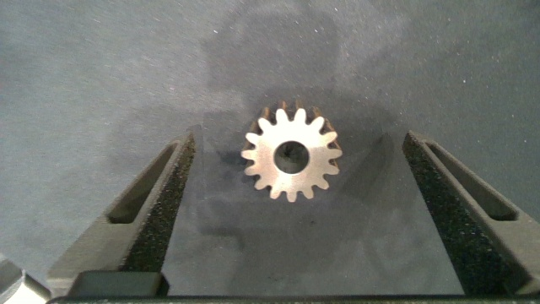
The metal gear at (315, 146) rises 2.6 cm from the tabletop.
